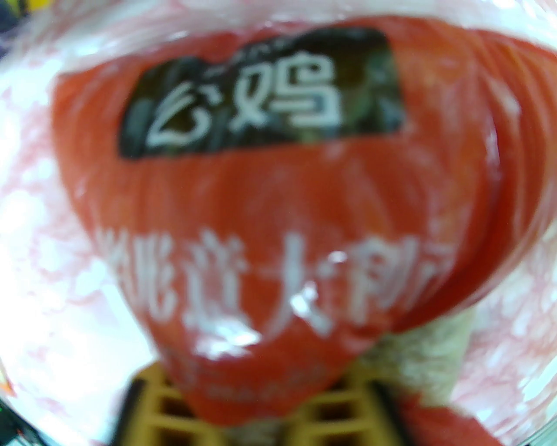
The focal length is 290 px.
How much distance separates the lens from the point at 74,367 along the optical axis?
0.130 m

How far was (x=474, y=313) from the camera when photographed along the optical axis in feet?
0.304

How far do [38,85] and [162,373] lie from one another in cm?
16.3

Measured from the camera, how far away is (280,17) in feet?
0.311

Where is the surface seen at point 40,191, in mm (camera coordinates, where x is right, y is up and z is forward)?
(-118, 10, 120)

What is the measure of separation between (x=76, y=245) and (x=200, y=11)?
121 millimetres

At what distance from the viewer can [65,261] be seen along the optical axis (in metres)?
0.121

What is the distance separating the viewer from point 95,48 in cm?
10.7

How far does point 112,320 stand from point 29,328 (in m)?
0.095

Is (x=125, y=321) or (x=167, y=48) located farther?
(x=125, y=321)

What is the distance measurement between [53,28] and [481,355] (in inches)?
11.87

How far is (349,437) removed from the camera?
1.82 inches

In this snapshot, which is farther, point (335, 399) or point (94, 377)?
point (94, 377)

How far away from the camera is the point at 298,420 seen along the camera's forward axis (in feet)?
0.162

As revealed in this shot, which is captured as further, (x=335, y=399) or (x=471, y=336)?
(x=471, y=336)

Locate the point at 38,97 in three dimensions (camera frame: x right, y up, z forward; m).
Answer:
(-0.126, 0.064, 0.116)

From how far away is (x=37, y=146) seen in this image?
0.118 meters
